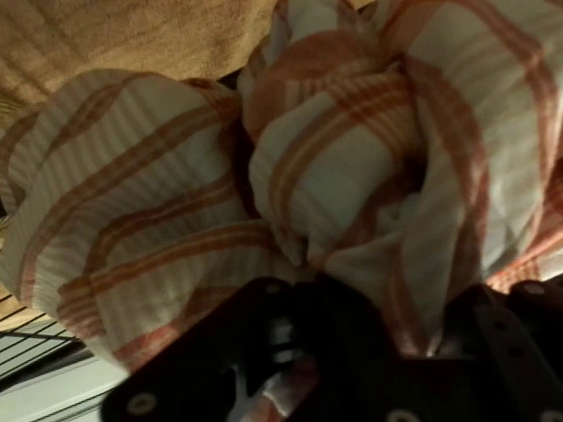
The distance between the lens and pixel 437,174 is 0.103m.
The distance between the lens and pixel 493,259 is 0.108m.
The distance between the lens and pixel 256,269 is 0.142m.
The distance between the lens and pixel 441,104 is 0.108m.
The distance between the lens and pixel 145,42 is 0.367m.
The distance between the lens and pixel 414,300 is 0.103m.
